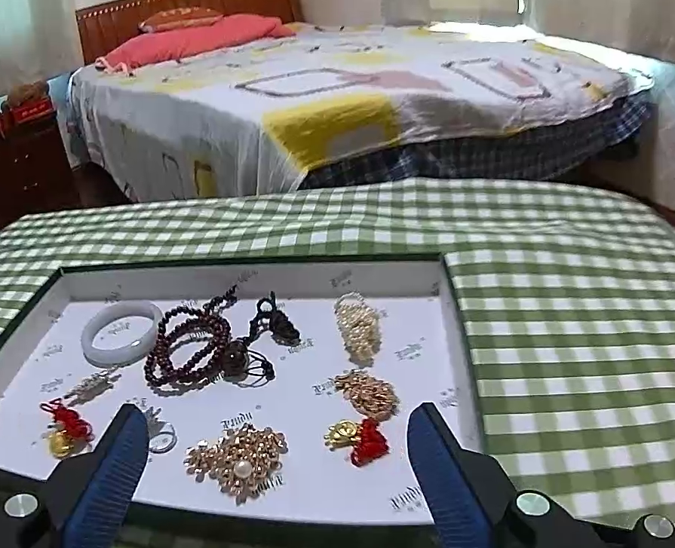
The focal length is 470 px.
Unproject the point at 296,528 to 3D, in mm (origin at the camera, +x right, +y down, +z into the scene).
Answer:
(-14, 105, 172)

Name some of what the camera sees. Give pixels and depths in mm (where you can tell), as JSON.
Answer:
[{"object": "table", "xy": [656, 336], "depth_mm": 295}, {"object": "red tassel", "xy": [369, 445], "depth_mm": 233}, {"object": "shallow white tray", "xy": [452, 336], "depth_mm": 294}, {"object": "white bangle", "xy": [121, 332]}, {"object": "red-cord gold charm", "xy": [66, 427]}, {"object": "gold pearl brooch", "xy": [237, 456], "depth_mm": 236}]

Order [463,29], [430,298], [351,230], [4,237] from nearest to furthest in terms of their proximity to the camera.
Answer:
[430,298]
[351,230]
[4,237]
[463,29]

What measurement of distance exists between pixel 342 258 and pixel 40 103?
212.0 cm

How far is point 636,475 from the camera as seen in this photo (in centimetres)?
20.4

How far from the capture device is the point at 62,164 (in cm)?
188.7

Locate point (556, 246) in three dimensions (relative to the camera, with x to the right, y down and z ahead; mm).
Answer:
(199, -26, 390)

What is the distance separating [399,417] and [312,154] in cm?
45.5

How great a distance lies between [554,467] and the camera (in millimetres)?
219

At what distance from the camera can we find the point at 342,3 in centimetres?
233.1

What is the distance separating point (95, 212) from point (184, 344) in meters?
0.411

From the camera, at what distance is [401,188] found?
556 millimetres

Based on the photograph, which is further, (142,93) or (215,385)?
(142,93)

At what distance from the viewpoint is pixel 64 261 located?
0.444 metres

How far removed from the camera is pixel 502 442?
23.7 centimetres

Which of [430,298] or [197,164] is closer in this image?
[430,298]

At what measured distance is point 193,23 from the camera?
1963 millimetres

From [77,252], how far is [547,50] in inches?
58.51
